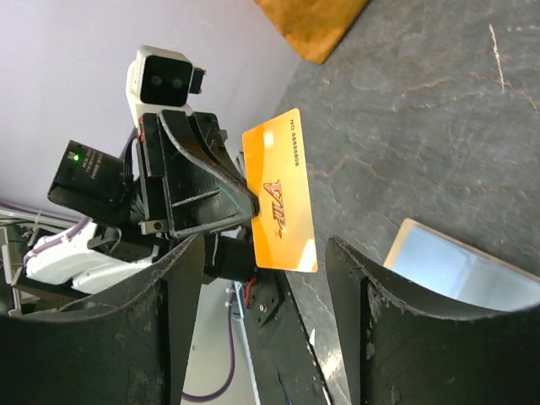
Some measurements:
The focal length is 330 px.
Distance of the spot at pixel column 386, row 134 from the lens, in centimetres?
The spot at pixel column 386, row 134 sits about 33.9 centimetres away.
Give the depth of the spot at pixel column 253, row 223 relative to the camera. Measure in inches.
Estimated at 8.1 inches.
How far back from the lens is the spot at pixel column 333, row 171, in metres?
0.406 metres or so.
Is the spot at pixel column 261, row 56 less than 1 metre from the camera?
yes
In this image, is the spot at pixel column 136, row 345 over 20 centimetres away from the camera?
no
